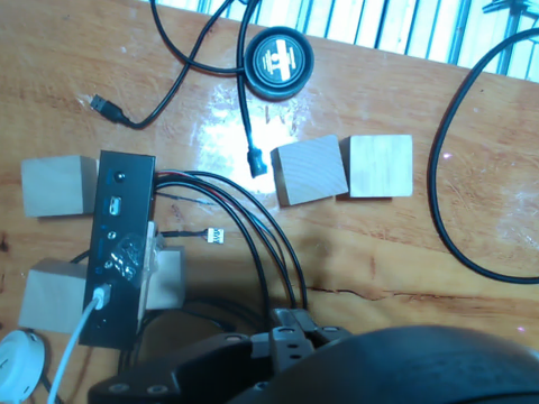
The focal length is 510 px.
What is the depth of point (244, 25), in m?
0.45
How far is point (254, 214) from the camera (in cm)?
45.7
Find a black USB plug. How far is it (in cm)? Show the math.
Pixel: (102, 106)
Edges: (92, 100), (124, 119)
Size in the image = √((124 − 92)² + (119 − 100)²) = 37 px
Physical size ≈ 3.4 cm
Distance from the camera = focal length × physical size / size in the image = 510 × 3.4 / 37 = 46.9 cm
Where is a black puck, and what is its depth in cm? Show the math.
Pixel: (280, 54)
Edges: (279, 27), (279, 99)
Size in the image = 99 − 27 = 72 px
Physical size ≈ 6.1 cm
Distance from the camera = focal length × physical size / size in the image = 510 × 6.1 / 72 = 43.2 cm
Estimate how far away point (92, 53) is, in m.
0.46
